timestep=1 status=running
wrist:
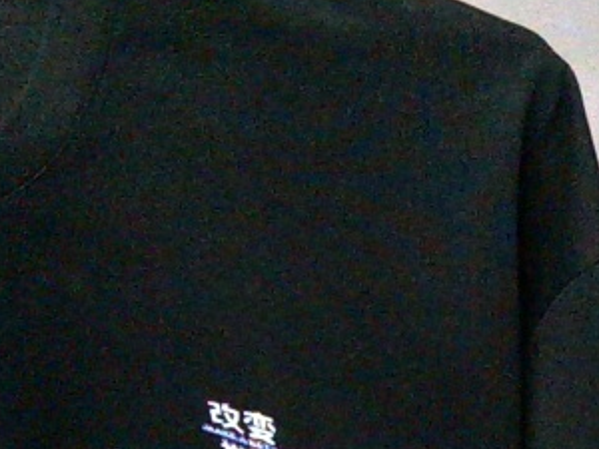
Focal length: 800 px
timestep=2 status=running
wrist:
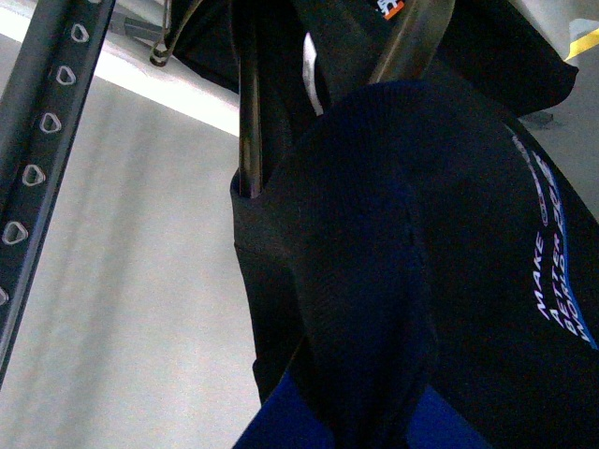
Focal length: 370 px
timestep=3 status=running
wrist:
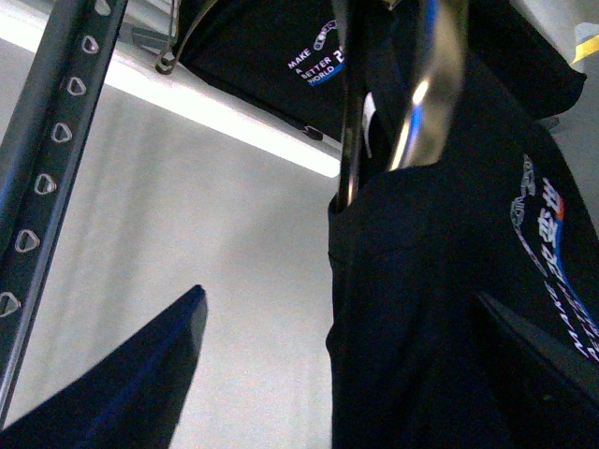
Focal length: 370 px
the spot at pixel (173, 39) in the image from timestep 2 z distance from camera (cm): 56.9
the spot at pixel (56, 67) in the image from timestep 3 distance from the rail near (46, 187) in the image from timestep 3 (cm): 11.2
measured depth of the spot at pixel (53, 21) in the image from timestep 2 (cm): 33.2
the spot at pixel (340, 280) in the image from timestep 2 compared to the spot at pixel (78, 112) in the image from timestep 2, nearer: spot at pixel (340, 280) in the image from timestep 2
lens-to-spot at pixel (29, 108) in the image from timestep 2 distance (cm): 31.9
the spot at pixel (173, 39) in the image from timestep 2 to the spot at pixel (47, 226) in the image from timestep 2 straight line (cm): 37.5
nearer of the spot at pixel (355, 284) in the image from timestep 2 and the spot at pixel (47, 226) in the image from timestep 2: spot at pixel (355, 284) in the image from timestep 2
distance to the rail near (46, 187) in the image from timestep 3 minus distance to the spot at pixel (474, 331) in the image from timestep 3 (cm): 23.3
